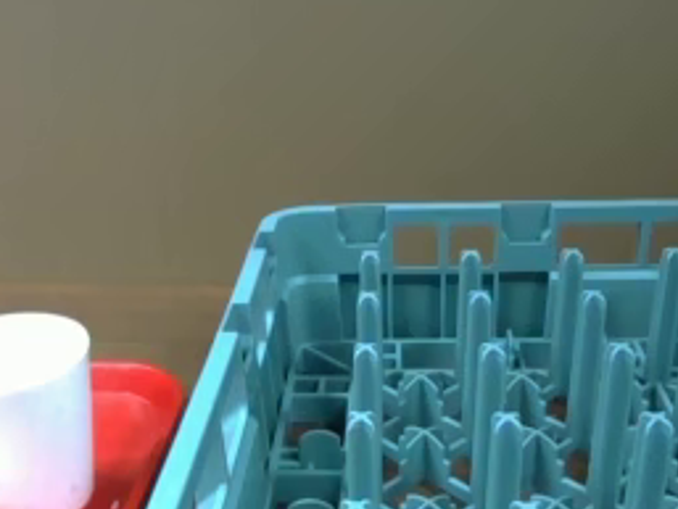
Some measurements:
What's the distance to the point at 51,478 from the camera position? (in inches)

14.3

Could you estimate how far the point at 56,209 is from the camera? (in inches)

25.7

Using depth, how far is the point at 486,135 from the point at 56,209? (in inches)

12.8

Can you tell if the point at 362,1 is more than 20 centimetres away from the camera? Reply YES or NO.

YES

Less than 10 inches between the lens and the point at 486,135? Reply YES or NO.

NO

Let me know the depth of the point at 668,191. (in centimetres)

60.2

